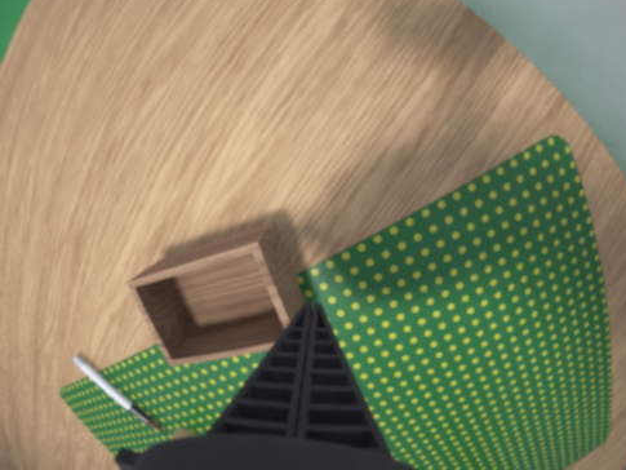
How much does the wrist need to advance for the fingertips to be even with the pen? Answer in a sentence.
The pen is 6 centimeters ahead.
how far ahead along the gripper direction is the tray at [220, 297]
Tell me briefly.
7 centimeters or so.
What is the lateral distance, with direction, from the gripper tips to the tray? Tell me briefly.
About 8 centimeters to the left.
how to center the jaws on the pen? left or right, up or down, how much
Answer in a sentence.
22 centimeters to the left and 16 centimeters down should do it.
How far forward is the point at [485, 411], measured from the fingertips along where the gripper points? Tell me briefly.
6 centimeters ahead.
Estimate the left/right move needed to align the gripper with the point at [520, 412]. Tell me briefly.
Should be 20 centimeters to the right.
The point at [485, 411]: left or right of the hand? Tell me briefly.
Hmm, right.
Work out how far left or right the point at [128, 236] is from the claw. Tell me briefly.
15 centimeters to the left, more or less.
